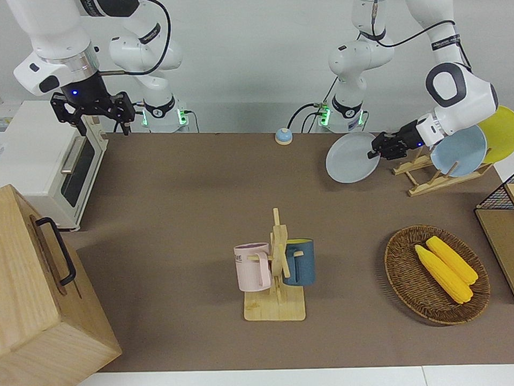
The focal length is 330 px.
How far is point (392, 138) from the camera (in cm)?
95.1
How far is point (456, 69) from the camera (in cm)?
81.2
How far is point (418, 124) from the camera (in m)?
0.854
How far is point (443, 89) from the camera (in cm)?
83.0
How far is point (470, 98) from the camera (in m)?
0.811
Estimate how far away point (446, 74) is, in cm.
82.3
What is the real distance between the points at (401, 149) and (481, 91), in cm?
24.3
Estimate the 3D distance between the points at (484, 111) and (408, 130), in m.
0.180
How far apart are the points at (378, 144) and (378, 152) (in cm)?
4.0
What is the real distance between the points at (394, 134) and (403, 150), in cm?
7.3
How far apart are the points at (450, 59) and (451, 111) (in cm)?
18.3
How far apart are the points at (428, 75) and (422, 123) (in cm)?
12.6
